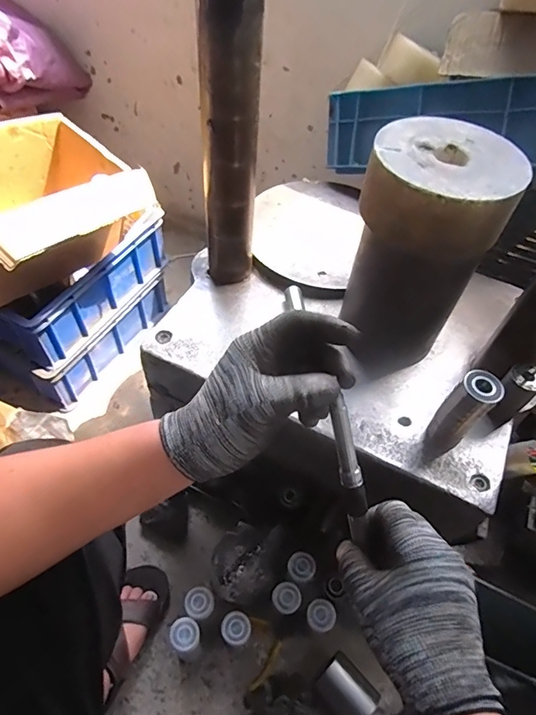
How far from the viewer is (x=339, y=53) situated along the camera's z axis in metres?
0.93

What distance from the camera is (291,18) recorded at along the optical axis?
0.94 m

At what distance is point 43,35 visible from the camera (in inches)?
42.95

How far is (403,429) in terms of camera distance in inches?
21.35

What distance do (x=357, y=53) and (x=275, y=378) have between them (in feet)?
2.86

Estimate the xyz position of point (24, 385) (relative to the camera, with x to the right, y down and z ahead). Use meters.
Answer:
(-0.547, 0.063, 1.028)

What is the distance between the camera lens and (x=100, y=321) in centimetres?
97.4

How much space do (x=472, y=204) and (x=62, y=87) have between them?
1182 millimetres

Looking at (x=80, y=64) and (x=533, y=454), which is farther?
(x=80, y=64)

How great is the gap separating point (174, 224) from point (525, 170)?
3.643 ft

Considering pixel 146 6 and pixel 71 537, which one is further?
pixel 146 6

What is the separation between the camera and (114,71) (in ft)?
3.88

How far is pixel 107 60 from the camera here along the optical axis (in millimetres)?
1157

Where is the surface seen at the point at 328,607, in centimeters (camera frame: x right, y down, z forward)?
(9.4, 38.7, 70.7)

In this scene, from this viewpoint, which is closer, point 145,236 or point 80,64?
point 145,236

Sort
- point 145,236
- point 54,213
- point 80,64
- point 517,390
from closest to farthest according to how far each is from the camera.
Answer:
point 517,390, point 54,213, point 145,236, point 80,64

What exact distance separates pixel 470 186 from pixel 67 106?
1.22 metres

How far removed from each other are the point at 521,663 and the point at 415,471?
52.0 cm

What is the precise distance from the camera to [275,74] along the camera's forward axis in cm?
102.2

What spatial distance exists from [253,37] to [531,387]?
457mm

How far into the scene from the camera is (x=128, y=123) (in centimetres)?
127.3

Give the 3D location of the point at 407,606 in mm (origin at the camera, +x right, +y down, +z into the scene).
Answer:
(96, 170, 313)

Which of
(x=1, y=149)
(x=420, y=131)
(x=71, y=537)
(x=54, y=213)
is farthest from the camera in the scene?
(x=1, y=149)
